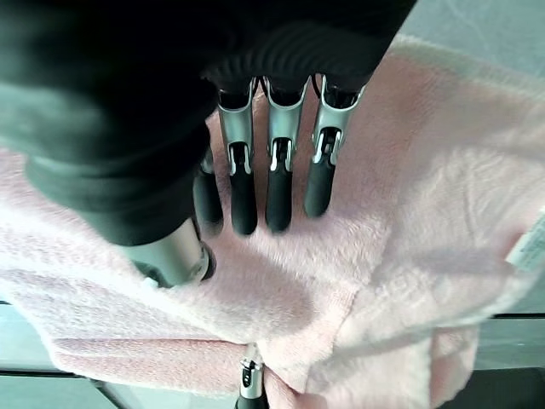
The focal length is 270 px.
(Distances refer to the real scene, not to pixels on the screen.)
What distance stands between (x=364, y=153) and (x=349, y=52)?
86mm

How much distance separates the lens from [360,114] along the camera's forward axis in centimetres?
14.6

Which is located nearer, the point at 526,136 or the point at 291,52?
the point at 291,52

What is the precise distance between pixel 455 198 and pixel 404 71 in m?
0.093

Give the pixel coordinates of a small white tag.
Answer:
[524,247]

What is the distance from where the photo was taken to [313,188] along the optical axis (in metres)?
0.133

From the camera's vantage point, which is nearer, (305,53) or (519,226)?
(305,53)

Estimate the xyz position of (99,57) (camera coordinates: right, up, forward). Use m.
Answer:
(-0.024, 0.024, 0.041)

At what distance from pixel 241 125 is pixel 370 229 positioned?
10.2 centimetres

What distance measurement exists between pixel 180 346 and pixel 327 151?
16.7 cm

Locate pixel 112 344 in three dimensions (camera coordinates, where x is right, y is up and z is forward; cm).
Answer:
(-10.3, -8.9, 19.0)

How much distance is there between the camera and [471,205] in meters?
0.187

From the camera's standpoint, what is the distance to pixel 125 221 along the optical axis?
0.214 ft

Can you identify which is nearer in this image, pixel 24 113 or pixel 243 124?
pixel 24 113

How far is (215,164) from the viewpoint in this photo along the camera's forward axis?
0.439 feet

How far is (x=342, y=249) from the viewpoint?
0.539ft

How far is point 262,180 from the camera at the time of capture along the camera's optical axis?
13.5 centimetres

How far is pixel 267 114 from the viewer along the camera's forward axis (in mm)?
121
